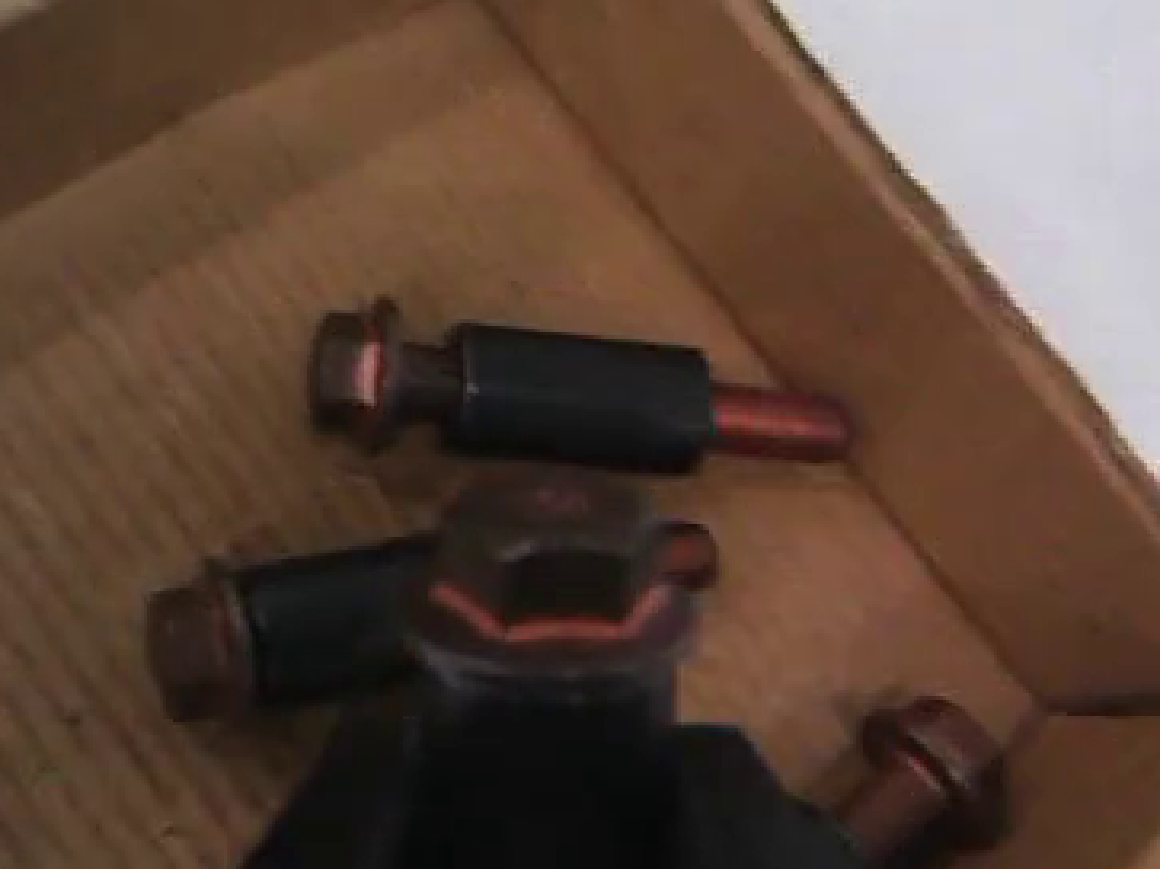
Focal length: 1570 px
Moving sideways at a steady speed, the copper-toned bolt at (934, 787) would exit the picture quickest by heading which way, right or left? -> right
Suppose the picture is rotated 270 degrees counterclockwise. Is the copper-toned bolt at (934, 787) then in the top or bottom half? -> bottom
